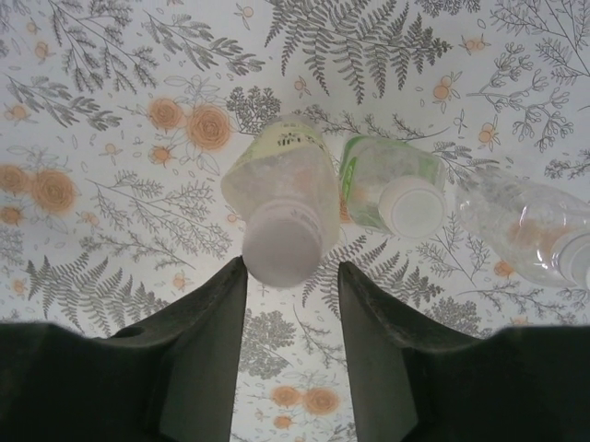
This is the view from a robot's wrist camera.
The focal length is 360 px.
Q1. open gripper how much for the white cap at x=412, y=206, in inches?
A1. 1.3 inches

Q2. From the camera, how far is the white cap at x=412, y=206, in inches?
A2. 7.2 inches

